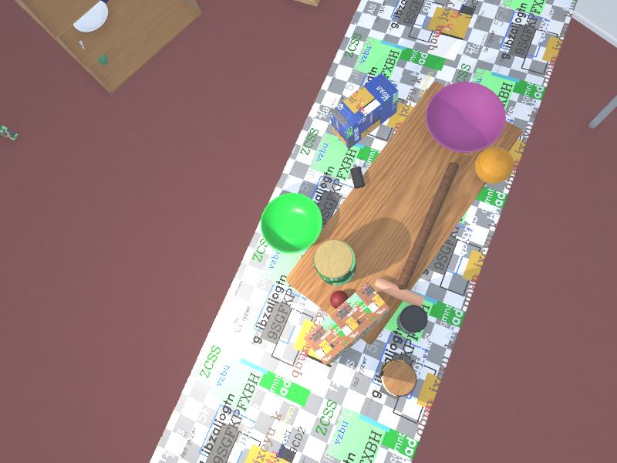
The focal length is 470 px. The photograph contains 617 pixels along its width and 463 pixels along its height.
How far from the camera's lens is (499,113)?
1.084 metres

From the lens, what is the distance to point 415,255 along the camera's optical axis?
3.427 ft

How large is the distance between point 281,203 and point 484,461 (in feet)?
4.281

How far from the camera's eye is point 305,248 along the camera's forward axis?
1.060 metres

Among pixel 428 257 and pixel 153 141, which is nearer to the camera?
pixel 428 257

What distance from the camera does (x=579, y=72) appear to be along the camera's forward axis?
6.662 ft

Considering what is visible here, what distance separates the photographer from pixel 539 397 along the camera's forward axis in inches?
68.72

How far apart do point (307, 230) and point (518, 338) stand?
3.759ft

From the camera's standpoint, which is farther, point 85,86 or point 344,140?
point 85,86

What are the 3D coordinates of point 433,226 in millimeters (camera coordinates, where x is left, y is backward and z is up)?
(-283, -1063, 11)

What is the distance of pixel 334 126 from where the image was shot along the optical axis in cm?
112.2

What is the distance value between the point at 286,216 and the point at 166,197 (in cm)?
118.7

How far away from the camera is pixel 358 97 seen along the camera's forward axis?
3.517ft

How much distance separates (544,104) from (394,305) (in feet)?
4.786

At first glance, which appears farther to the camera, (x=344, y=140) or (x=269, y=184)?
(x=269, y=184)

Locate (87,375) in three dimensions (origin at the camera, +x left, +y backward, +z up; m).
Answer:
(0.942, -1.991, -0.613)

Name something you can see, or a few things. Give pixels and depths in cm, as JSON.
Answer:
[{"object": "jar", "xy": [398, 377], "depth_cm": 91.7}, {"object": "ball", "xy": [338, 299], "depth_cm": 102.6}, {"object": "bowl", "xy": [291, 223], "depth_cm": 112.3}]

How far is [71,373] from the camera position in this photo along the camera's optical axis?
2.002 meters
